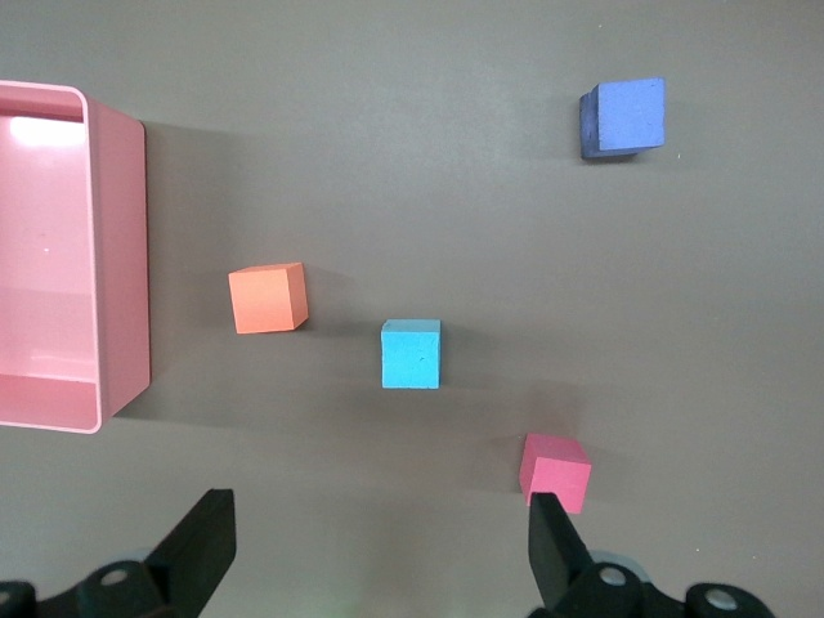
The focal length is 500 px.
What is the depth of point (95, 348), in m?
0.466
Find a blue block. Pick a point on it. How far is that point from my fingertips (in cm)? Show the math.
Where the fingertips would meet: at (384, 503), depth: about 16.4 cm
Blue block: at (622, 112), depth: about 45.0 cm
Ahead = object depth - fingertip depth = 45.0 - 16.4 = 28.6 cm
Right of the fingertips: about 19.8 cm
Down from the fingertips: about -24.6 cm
Total distance = sqrt(ahead^2 + right^2 + down^2) = sqrt(28.6^2 + 19.8^2 + (-24.6)^2) = 42.6 cm
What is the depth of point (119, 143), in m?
0.477
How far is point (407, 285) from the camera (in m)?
0.550
